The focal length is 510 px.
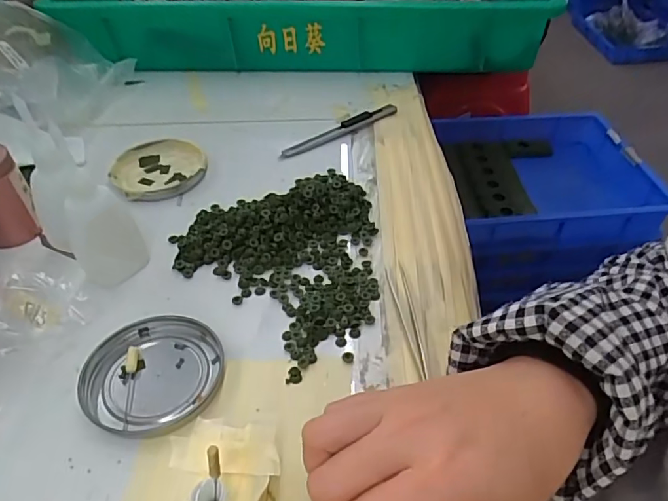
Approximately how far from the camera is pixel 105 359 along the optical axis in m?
0.31

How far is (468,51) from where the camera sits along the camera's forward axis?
1.818 ft

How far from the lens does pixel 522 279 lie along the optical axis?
1.00 metres

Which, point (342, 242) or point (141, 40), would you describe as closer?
point (342, 242)

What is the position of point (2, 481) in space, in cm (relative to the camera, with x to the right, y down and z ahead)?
(-16.9, 11.8, 26.3)

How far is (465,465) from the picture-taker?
0.633ft

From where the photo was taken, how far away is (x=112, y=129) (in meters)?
0.53

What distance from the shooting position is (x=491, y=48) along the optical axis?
553 mm

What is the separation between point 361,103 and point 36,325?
1.185 ft

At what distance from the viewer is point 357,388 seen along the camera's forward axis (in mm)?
296

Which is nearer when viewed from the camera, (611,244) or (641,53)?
(611,244)

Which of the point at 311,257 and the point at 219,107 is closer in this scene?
the point at 311,257

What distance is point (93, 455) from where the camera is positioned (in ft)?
0.89

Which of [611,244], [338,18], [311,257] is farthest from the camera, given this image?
[611,244]

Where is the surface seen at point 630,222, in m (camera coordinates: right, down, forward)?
(0.532, -0.048, 0.908)

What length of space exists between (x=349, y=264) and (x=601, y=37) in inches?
100.91

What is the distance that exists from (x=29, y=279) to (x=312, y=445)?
24.9 centimetres

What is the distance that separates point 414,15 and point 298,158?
0.635 feet

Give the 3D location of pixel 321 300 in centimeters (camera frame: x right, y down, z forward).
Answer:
(-0.8, 3.4, 34.1)

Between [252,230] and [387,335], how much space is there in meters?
0.13

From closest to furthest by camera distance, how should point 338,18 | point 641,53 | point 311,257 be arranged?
point 311,257, point 338,18, point 641,53

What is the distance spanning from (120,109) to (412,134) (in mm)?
301

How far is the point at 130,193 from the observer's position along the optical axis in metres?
0.43
